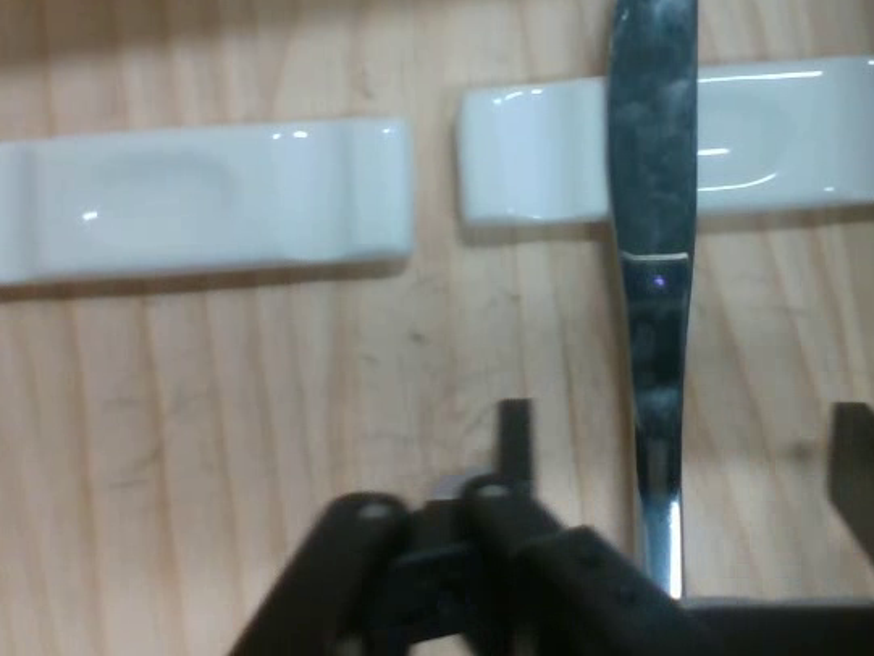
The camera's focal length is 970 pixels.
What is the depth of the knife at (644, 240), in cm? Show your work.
Physical span ≈ 1.8 cm
Edges: (616, 240), (695, 240)
Apparent span = 695 - 616 = 79 px
Distance = focal length × physical span / apparent span = 970 × 1.8 / 79 = 22.1 cm
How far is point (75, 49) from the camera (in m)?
0.24
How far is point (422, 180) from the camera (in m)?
0.23
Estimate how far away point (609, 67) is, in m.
0.22
